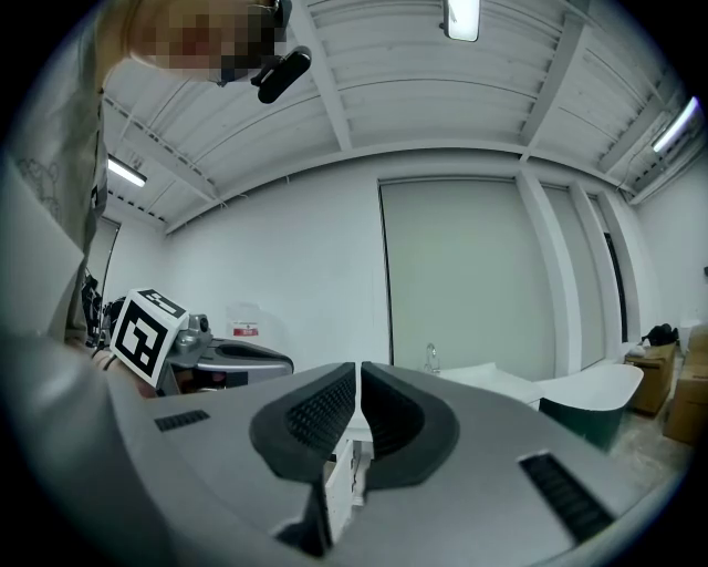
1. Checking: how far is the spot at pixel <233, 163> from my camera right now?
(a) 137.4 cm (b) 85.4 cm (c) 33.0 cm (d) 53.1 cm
(a)
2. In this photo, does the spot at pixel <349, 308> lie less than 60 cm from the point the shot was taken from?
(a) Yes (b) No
(b)
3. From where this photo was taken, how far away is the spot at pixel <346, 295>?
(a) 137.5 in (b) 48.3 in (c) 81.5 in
(b)
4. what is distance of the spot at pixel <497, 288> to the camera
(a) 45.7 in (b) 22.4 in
(a)
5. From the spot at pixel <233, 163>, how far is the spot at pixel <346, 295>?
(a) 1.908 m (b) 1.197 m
(a)
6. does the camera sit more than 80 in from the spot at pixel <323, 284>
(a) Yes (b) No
(b)
